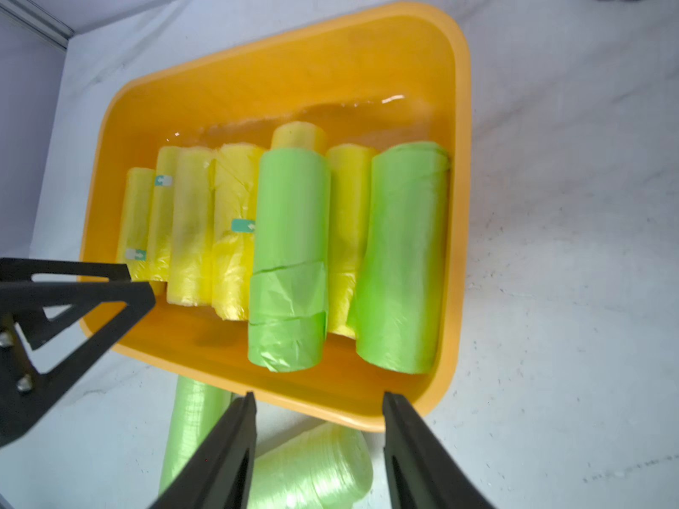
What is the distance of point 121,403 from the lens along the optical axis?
33.0 centimetres

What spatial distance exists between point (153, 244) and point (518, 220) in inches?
12.56

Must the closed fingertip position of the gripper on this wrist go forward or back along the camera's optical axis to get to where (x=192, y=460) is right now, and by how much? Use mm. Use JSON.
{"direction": "back", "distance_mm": 30}

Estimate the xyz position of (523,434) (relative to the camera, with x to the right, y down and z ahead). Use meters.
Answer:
(0.122, 0.112, 0.204)

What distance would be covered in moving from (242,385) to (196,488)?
0.471 feet

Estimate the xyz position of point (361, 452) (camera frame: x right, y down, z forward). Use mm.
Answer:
(15, 134, 213)

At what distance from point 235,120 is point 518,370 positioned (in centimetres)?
33.1

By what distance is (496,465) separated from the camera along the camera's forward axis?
207mm

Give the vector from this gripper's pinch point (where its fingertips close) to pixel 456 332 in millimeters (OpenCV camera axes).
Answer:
(68, -11, 60)

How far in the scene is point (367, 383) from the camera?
20.0 cm

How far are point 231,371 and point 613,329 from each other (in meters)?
0.256

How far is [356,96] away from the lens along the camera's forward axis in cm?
25.7

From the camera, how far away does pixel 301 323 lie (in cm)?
16.8

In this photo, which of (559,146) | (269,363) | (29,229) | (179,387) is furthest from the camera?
(29,229)

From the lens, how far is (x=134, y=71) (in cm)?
38.8

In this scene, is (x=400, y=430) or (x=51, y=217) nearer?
(x=400, y=430)

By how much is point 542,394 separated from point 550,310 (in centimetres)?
5.2

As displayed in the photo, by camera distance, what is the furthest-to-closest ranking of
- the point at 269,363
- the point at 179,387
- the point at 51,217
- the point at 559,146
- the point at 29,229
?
1. the point at 29,229
2. the point at 51,217
3. the point at 179,387
4. the point at 559,146
5. the point at 269,363

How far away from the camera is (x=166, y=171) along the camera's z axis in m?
0.272

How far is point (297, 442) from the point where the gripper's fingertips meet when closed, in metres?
0.151

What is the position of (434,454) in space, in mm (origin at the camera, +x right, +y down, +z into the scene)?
(22, 44, 71)

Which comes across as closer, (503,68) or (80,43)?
(503,68)

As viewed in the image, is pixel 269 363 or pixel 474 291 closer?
pixel 269 363

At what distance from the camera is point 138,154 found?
0.306 m

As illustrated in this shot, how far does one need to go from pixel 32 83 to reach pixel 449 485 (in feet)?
2.428

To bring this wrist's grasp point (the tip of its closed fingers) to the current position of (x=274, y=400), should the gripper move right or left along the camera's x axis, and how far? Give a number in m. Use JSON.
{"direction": "left", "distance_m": 0.036}

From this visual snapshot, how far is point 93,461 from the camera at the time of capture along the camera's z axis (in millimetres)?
335
